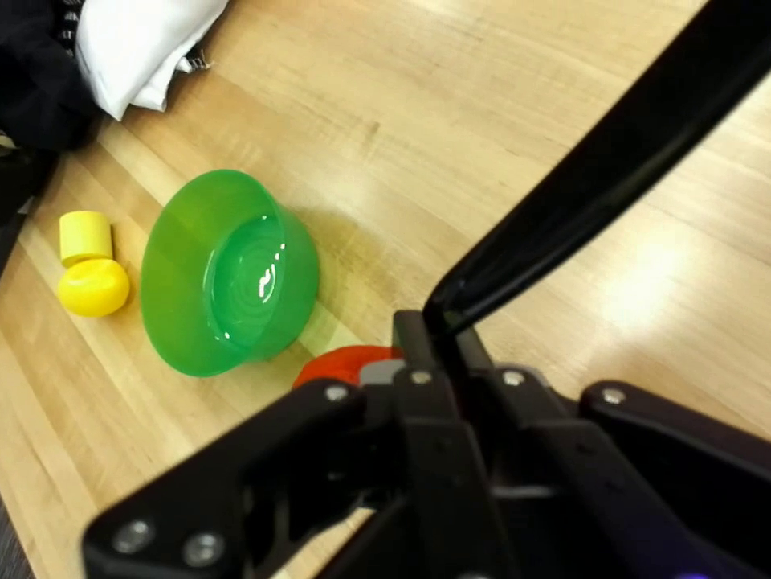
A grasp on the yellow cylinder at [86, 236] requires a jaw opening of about 4 cm.
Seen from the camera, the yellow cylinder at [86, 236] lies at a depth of 45 cm.
